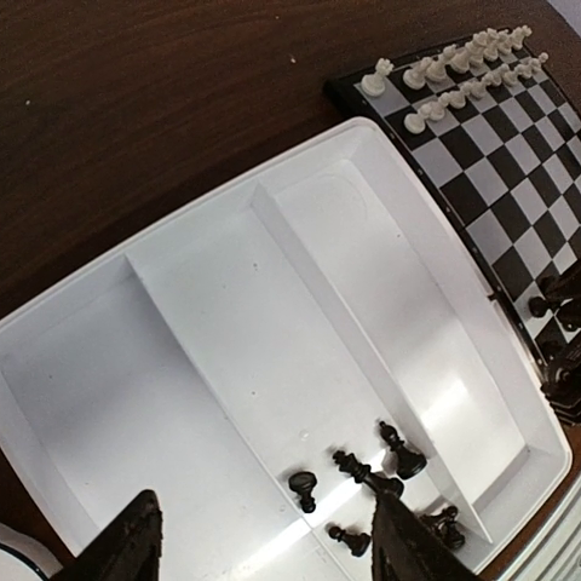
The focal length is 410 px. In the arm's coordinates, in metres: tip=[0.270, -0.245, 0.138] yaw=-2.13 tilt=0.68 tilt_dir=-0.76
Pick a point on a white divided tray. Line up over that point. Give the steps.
White divided tray: at (308, 305)
Going straight down, the gripper lands at: (230, 451)
Error right in the picture ≈ 0.043 m
Error up in the picture ≈ 0.084 m
Picture right, in the arm's axes = (cos(yaw), sin(yaw)) = (cos(-2.13), sin(-2.13)) = (-0.531, -0.848)
Picture up, in the arm's axes = (-sin(yaw), cos(yaw)) = (0.848, -0.531)
Move = error right × picture right + error up × picture up = 0.043 × (-0.531, -0.848) + 0.084 × (0.848, -0.531) = (0.048, -0.081) m
New position = tip + move = (0.270, -0.245) + (0.048, -0.081) = (0.318, -0.326) m
Length of the move = √(0.048² + (-0.081)²) = 0.094 m
Lined up to begin with (within 0.02 m)? 0.094 ≥ 0.02, so no
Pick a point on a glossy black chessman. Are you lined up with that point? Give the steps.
Glossy black chessman: at (303, 483)
Going straight down, the gripper lands at: (230, 451)
Error right in the picture ≈ 0.039 m
Error up in the picture ≈ -0.017 m
Picture right, in the arm's axes = (cos(yaw), sin(yaw)) = (cos(-2.13), sin(-2.13)) = (-0.531, -0.848)
Picture up, in the arm's axes = (-sin(yaw), cos(yaw)) = (0.848, -0.531)
Move = error right × picture right + error up × picture up = 0.039 × (-0.531, -0.848) + (-0.017) × (0.848, -0.531) = (-0.035, -0.024) m
New position = tip + move = (0.270, -0.245) + (-0.035, -0.024) = (0.235, -0.269) m
Length of the move = √((-0.035)² + (-0.024)²) = 0.042 m
Lined up (within 0.02 m)? 0.042 ≥ 0.02, so no
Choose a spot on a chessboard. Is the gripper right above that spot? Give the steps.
Chessboard: at (512, 166)
Going straight down, the gripper lands at: (230, 451)
Error right in the picture ≈ 0.216 m
Error up in the picture ≈ 0.202 m
Picture right, in the arm's axes = (cos(yaw), sin(yaw)) = (cos(-2.13), sin(-2.13)) = (-0.531, -0.848)
Picture up, in the arm's axes = (-sin(yaw), cos(yaw)) = (0.848, -0.531)
Move = error right × picture right + error up × picture up = 0.216 × (-0.531, -0.848) + 0.202 × (0.848, -0.531) = (0.057, -0.290) m
New position = tip + move = (0.270, -0.245) + (0.057, -0.290) = (0.327, -0.535) m
Length of the move = √(0.057² + (-0.290)²) = 0.296 m
Lined up (within 0.02 m)? 0.296 ≥ 0.02, so no
